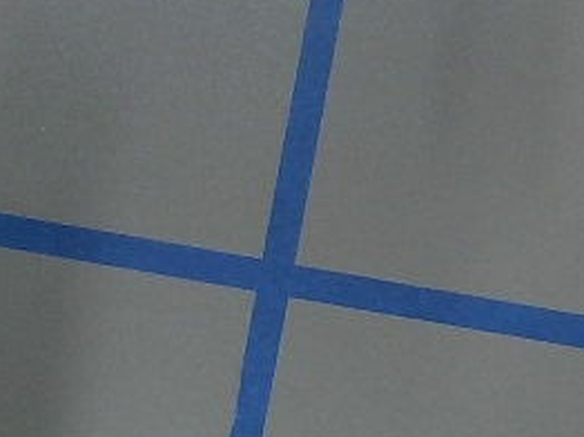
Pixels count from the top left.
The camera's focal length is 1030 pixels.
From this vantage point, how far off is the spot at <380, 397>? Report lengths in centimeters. 31.6 centimeters.
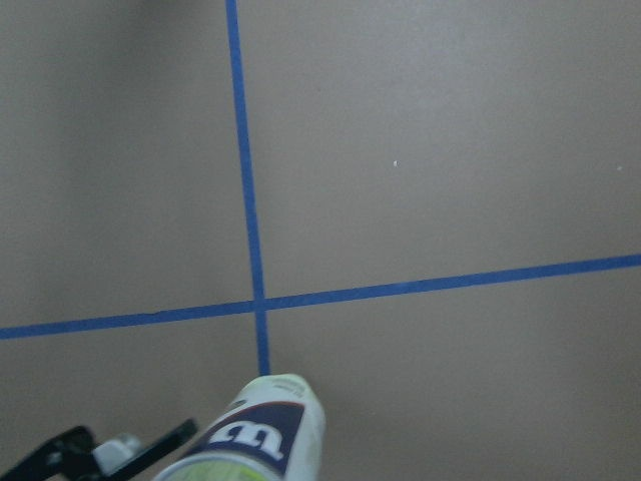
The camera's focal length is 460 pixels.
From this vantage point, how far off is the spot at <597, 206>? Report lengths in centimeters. 40.4 centimeters.
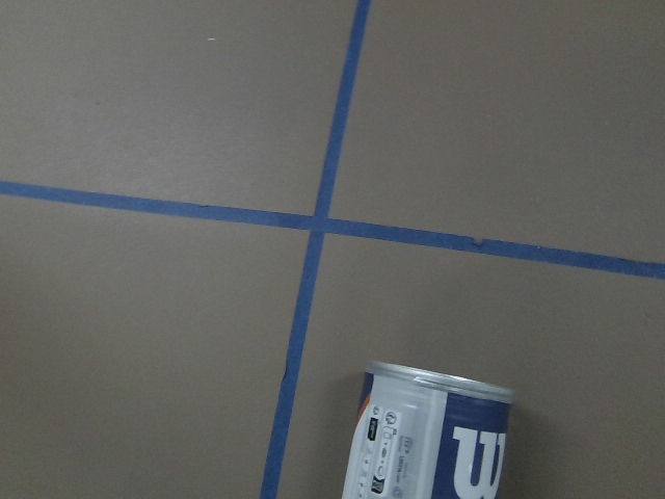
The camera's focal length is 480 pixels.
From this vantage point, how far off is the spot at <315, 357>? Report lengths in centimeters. 30.3 centimeters.
